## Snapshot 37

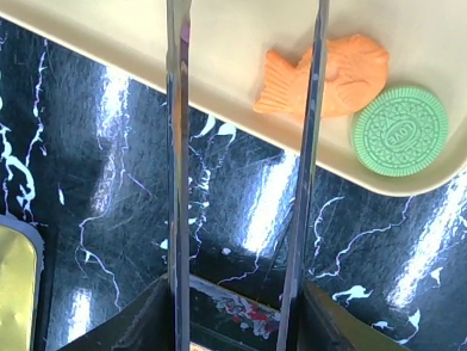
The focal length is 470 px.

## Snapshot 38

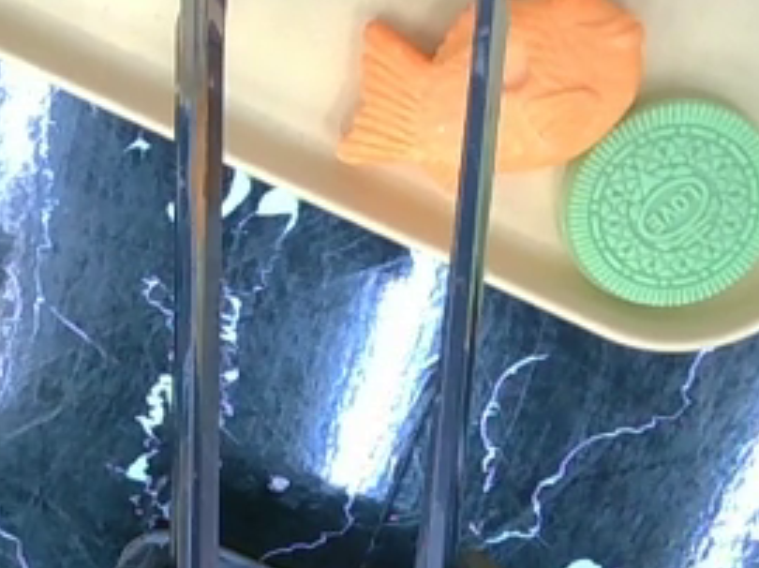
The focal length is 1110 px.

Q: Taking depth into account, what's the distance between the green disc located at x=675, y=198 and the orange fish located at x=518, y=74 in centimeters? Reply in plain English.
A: The green disc located at x=675, y=198 and the orange fish located at x=518, y=74 are 4.4 cm apart.
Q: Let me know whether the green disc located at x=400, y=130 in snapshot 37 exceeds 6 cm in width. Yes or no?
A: no
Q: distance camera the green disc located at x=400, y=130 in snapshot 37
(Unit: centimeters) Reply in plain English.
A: The camera is separated from the green disc located at x=400, y=130 in snapshot 37 by 22.3 cm.
